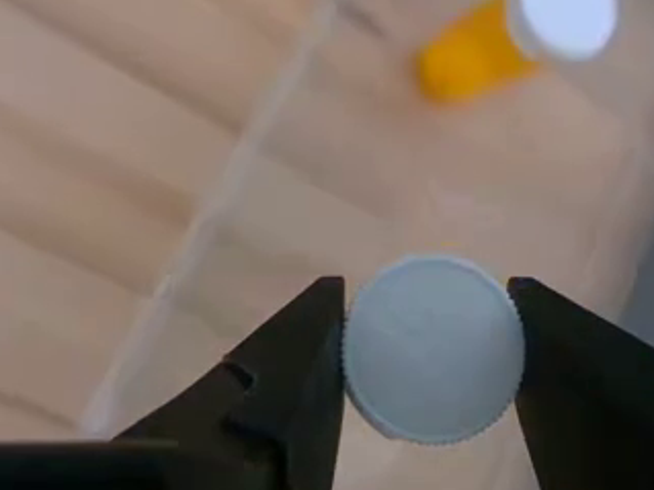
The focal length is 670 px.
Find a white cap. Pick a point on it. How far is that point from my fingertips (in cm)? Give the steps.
Where the fingertips would meet: pixel (439, 302), depth ~ 10.9 cm
White cap: pixel (431, 331), depth ~ 9.0 cm
Forward = object depth - fingertip depth = 9.0 - 10.9 = -1.9 cm
Right of the fingertips ~ -0.3 cm
Down from the fingertips ~ 0.1 cm
Total distance = sqrt(forward**2 + right**2 + down**2) = sqrt((-1.9)**2 + (-0.3)**2 + 0.1**2) = 1.9 cm
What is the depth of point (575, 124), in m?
0.232
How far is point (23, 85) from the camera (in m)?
0.174
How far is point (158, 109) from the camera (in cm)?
18.5
